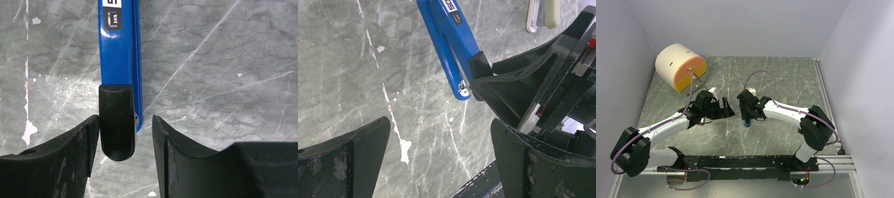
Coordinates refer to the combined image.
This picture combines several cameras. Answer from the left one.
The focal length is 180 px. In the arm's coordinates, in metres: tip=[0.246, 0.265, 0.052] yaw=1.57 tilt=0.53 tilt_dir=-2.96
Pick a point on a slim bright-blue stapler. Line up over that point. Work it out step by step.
Slim bright-blue stapler: at (121, 54)
Going straight down, the gripper lands at: (125, 120)
Error right in the picture ≈ -0.003 m
Error up in the picture ≈ 0.054 m
Picture right, in the arm's axes = (cos(yaw), sin(yaw)) = (cos(1.57), sin(1.57)) = (0.001, 1.000)
Picture up, in the arm's axes = (-sin(yaw), cos(yaw)) = (-1.000, 0.001)
Move = error right * picture right + error up * picture up = -0.003 * (0.001, 1.000) + 0.054 * (-1.000, 0.001) = (-0.054, -0.003) m
Target = tip + move = (0.246, 0.265) + (-0.054, -0.003) = (0.192, 0.262) m
Distance to move = sqrt((-0.054)^2 + (-0.003)^2) = 0.054 m
Lined up already (within 0.02 m)? 0.054 >= 0.02, so no
